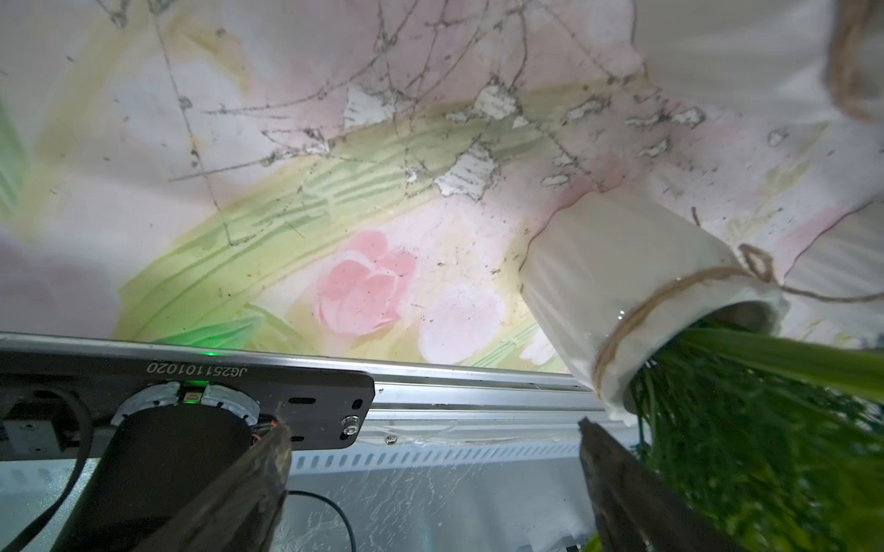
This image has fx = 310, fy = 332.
the white ribbed pot @ (621, 263) left-right offset from the jaws:
Right 8.0 cm
EE-frame vertical error the white ribbed pot @ (621, 263):
Up 3.0 cm
fingers to the white ribbed pot @ (621, 263) forward along the gripper's pointing direction:
5.8 cm
